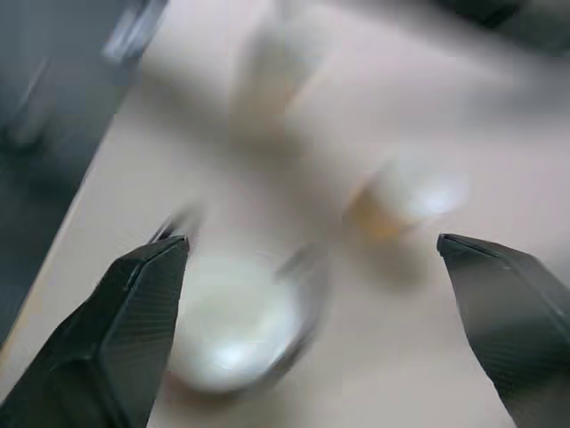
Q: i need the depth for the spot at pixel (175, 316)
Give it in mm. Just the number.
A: 89
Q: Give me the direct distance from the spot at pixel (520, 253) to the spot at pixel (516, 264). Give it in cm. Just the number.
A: 0.6
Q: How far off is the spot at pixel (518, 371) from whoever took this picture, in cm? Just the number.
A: 7.0
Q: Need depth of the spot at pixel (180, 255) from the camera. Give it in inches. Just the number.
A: 3.8
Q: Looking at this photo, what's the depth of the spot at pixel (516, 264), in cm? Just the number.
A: 7.5
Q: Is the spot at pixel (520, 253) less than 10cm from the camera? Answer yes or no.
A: Yes
